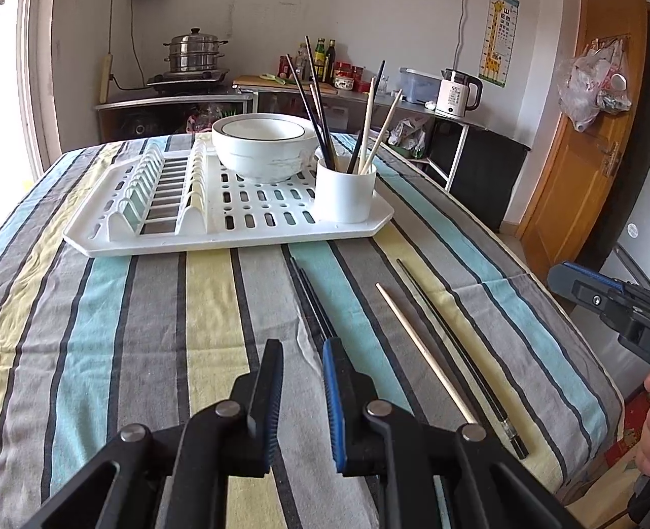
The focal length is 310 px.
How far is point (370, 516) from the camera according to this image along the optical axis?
0.442 ft

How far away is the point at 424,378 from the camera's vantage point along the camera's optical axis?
8.64 inches

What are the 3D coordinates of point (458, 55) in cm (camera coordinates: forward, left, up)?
(145.1, -83.5, 125.2)

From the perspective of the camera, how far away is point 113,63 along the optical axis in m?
0.981

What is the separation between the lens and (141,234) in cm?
29.2

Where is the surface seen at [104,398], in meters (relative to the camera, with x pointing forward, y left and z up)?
(0.157, 0.147, -0.091)

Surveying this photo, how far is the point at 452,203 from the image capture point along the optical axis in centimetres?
48.9

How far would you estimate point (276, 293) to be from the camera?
26.7 cm

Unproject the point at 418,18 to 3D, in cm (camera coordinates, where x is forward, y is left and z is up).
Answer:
(130.3, -56.0, 138.7)

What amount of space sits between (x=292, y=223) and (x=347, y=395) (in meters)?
0.279

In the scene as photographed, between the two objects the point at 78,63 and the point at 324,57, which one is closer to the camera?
the point at 78,63

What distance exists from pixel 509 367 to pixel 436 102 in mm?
1441

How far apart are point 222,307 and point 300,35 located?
166.2 cm

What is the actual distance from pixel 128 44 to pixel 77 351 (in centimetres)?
167.3

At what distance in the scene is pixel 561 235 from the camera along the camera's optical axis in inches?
54.38

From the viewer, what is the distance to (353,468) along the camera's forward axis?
2.54 inches

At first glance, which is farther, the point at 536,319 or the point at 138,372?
the point at 536,319

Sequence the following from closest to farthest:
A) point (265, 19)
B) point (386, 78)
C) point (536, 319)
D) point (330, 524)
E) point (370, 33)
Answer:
point (330, 524)
point (536, 319)
point (265, 19)
point (370, 33)
point (386, 78)

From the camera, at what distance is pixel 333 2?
1.233 m

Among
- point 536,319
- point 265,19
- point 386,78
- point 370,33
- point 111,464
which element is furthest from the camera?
point 386,78

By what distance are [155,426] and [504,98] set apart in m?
2.331

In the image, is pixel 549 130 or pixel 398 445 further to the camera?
pixel 549 130

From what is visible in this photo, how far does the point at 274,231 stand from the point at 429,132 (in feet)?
5.470
